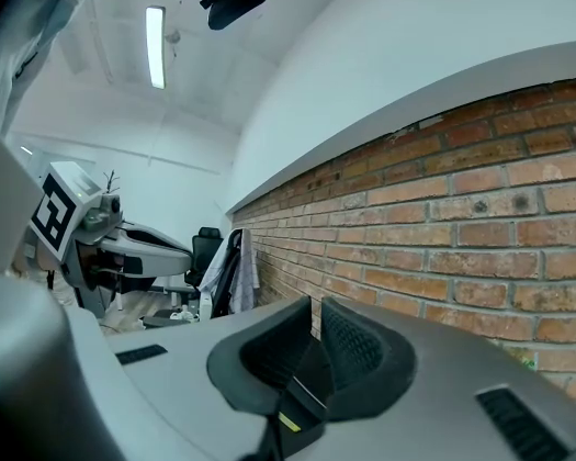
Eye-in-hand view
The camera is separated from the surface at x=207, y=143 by 289 centimetres.
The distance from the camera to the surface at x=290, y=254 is 88 centimetres.
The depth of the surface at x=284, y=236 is 97 centimetres.
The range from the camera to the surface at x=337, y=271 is 56 centimetres.
